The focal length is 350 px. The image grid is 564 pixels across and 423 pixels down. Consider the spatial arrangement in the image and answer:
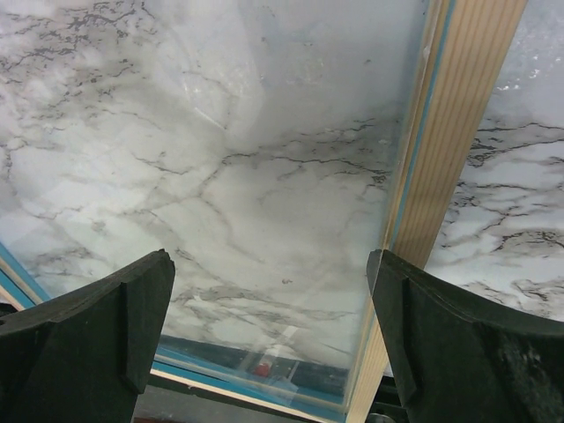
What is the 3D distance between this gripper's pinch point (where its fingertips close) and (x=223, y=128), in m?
0.06

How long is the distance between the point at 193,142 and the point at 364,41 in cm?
8.7

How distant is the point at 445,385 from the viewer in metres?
0.08

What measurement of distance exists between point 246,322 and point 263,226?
11.2 cm

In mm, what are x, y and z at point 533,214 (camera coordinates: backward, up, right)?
(-140, 0, 102)

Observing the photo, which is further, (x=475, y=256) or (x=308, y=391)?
(x=308, y=391)

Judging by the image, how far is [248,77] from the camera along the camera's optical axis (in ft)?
0.43

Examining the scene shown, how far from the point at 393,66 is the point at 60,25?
0.13 m

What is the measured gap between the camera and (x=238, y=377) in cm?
33.2

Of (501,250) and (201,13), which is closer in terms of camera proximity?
(201,13)

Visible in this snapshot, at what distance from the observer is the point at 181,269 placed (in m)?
0.24

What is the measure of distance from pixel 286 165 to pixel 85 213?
0.15 metres

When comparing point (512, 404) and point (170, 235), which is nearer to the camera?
point (512, 404)

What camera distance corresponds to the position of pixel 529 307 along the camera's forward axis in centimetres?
17.5

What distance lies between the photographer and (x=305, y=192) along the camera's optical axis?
0.16 m

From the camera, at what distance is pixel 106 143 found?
0.18 meters

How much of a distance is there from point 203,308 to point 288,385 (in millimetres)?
121

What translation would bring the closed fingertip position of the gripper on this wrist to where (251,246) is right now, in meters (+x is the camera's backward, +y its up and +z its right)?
(-0.051, 0.001, -0.013)

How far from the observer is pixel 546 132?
11.7cm

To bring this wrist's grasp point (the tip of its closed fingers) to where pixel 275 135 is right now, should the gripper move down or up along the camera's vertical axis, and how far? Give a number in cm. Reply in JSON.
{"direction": "up", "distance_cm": 5.3}

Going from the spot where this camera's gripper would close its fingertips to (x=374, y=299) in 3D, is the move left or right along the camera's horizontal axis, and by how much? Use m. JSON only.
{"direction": "right", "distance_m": 0.043}

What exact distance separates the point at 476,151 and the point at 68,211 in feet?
0.78

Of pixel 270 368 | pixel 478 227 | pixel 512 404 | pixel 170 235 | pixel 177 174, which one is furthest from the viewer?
pixel 270 368

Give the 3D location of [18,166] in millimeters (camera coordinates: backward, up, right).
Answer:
(-209, 28, -162)

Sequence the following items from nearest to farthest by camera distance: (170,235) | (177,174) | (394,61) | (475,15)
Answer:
(475,15)
(394,61)
(177,174)
(170,235)

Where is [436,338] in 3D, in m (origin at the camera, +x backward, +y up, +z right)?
(-0.085, -0.031, 0.038)

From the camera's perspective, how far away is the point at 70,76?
154mm
